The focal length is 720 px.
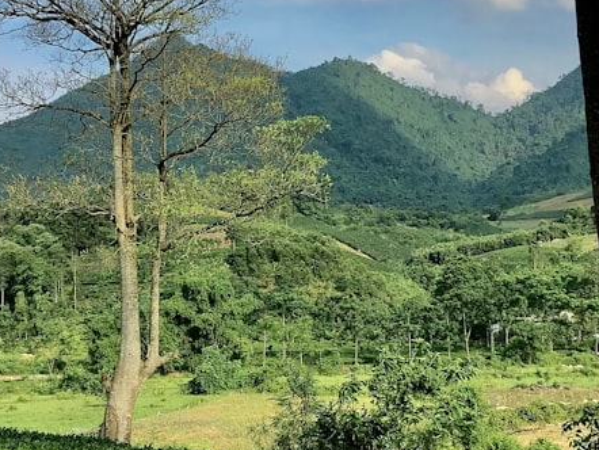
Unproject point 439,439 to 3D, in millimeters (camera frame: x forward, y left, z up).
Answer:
(16806, -3194, -4933)

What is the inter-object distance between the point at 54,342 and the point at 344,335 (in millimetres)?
30221

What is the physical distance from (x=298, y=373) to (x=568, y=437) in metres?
21.2

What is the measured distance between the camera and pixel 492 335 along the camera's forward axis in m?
71.3

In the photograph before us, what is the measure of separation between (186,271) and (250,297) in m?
57.5

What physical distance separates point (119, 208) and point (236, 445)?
22.8 metres

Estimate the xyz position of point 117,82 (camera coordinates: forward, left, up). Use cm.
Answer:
(1414, 366, 287)

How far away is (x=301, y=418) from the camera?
18578 mm

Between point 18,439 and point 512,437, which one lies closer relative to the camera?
point 18,439

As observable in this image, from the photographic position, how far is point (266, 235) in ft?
53.9

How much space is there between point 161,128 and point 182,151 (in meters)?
0.67

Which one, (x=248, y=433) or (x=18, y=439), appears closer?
(x=18, y=439)

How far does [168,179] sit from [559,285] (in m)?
68.5

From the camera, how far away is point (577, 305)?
11.6 metres

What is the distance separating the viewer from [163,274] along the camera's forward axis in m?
19.8

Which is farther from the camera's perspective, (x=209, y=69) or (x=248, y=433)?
(x=248, y=433)

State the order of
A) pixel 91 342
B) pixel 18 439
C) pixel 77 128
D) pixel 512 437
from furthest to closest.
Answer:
1. pixel 91 342
2. pixel 512 437
3. pixel 77 128
4. pixel 18 439

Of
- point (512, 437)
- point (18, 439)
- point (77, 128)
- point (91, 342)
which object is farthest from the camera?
point (91, 342)

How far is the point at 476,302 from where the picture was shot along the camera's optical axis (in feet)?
245

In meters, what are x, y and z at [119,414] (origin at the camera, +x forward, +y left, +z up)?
(13.16, 3.34, -3.49)

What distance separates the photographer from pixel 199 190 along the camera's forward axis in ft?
47.3

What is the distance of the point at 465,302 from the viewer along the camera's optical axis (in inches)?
2966

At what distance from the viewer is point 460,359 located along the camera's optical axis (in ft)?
61.3
